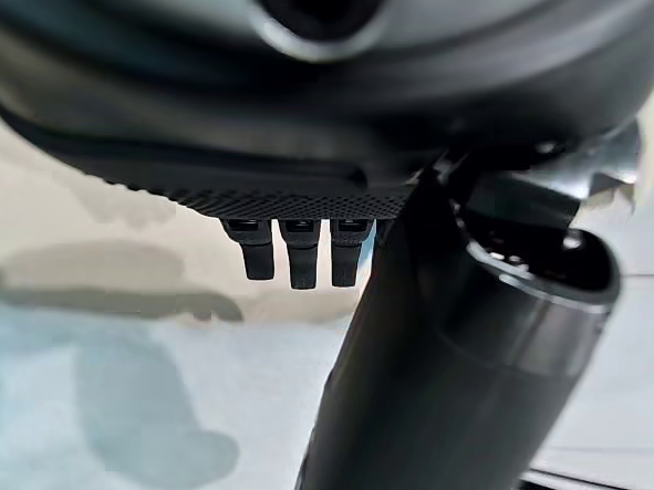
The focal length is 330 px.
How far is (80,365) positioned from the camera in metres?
0.225

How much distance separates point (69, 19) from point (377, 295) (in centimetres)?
6.6

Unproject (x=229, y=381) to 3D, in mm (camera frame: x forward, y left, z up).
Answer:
(261, 76, -106)

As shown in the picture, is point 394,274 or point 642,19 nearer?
point 642,19

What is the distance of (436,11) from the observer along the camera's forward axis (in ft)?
0.137

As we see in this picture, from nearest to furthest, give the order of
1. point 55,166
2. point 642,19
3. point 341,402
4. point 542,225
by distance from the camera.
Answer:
point 642,19 → point 542,225 → point 341,402 → point 55,166

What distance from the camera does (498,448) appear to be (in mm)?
62

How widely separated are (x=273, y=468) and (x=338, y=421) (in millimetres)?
187

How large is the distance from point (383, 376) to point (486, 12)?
6.3 centimetres

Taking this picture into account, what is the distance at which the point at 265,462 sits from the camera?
230mm

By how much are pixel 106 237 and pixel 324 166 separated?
22.5cm

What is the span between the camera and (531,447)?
6.4 cm

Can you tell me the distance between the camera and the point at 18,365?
208 mm

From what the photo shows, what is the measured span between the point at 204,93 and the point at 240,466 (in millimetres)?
257

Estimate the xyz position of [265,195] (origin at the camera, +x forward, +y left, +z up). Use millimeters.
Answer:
(79, 14, 12)

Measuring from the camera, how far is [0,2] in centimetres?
4.0

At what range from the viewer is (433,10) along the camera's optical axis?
0.042 meters

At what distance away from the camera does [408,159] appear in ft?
0.202

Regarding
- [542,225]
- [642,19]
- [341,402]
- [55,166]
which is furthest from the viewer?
[55,166]

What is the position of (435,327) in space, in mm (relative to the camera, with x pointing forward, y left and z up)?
(60, -20, -15)

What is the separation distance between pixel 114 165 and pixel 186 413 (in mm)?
255

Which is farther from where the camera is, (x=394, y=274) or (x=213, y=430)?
(x=213, y=430)

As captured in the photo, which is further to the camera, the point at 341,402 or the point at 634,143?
the point at 341,402
